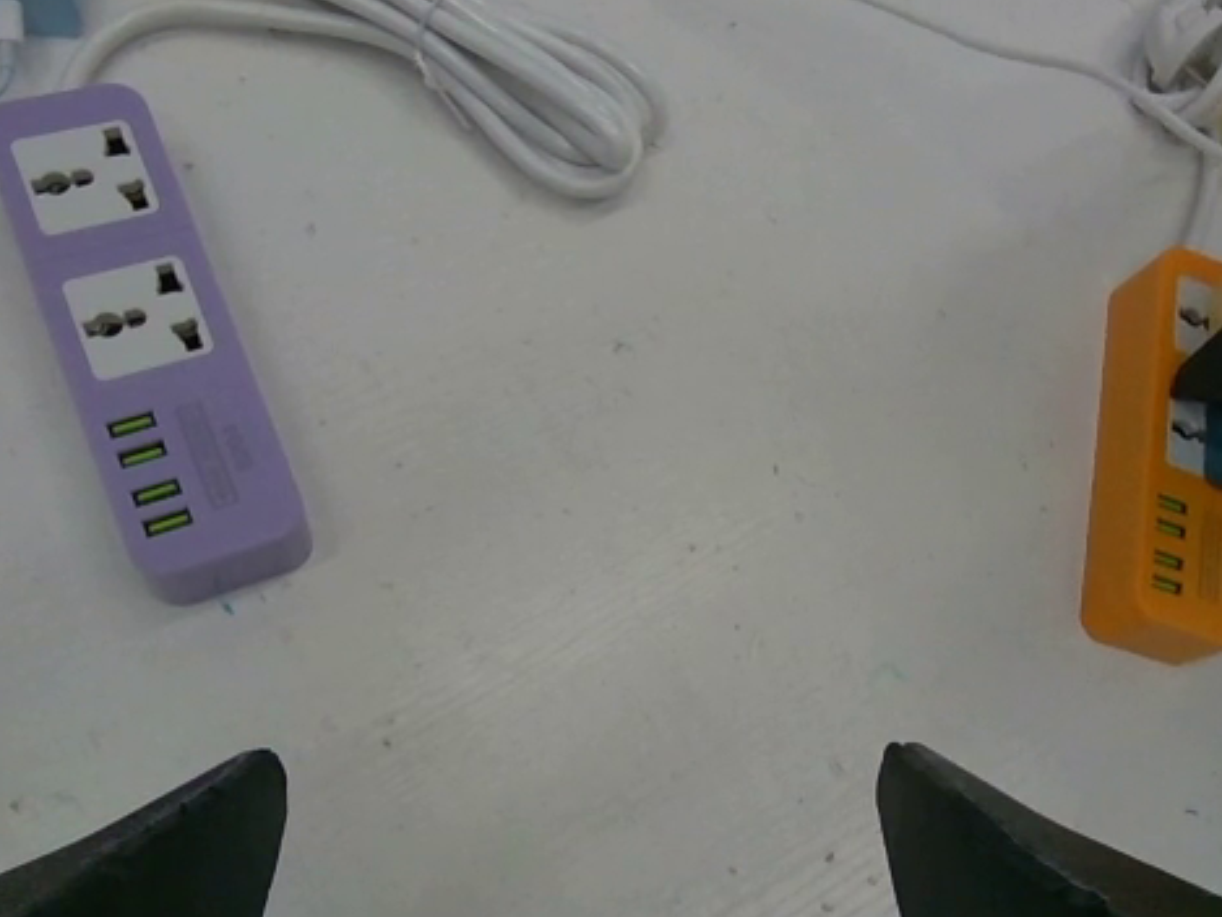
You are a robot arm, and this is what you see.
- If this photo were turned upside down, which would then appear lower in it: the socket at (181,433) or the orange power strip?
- the socket
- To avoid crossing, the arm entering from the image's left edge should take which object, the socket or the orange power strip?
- the socket
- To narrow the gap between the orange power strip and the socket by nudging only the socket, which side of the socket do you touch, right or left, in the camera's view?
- left
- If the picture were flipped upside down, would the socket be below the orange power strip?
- yes
